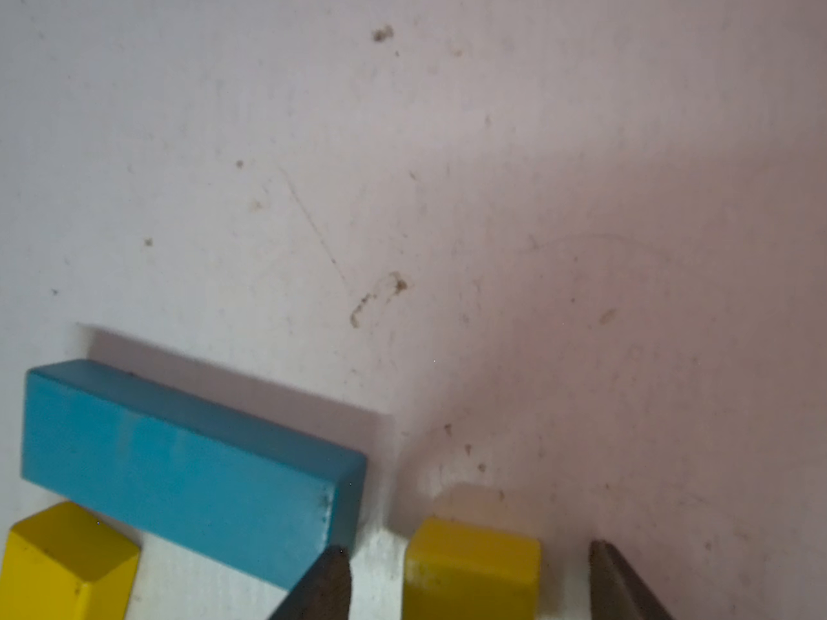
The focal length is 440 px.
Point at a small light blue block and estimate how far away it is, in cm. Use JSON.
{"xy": [217, 479], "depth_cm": 10.1}
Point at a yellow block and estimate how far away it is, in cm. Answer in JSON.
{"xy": [70, 562], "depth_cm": 11.8}
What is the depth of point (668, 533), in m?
0.097
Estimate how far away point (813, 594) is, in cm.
9.3
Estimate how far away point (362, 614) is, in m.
0.114
